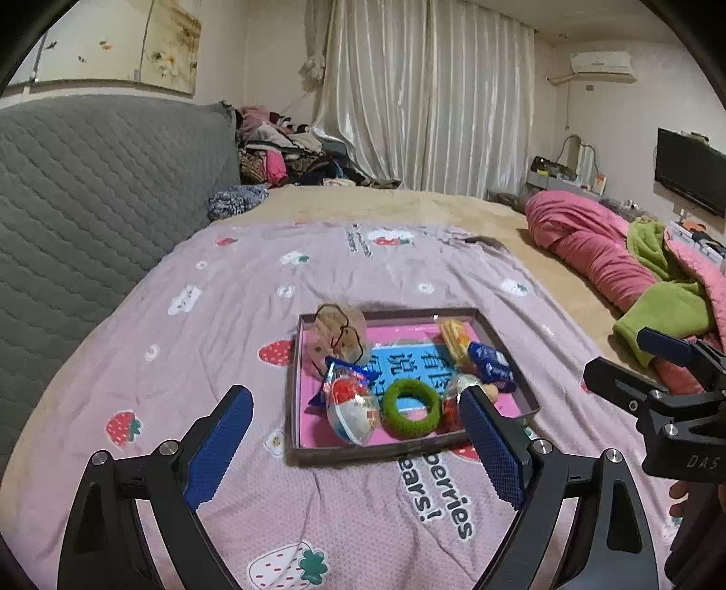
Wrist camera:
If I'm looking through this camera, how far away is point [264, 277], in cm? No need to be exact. 56 cm
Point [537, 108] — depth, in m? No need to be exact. 2.00 m
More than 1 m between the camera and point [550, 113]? yes
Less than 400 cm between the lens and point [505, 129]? yes
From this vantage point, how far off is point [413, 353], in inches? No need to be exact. 16 in
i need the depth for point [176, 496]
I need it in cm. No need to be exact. 5 cm
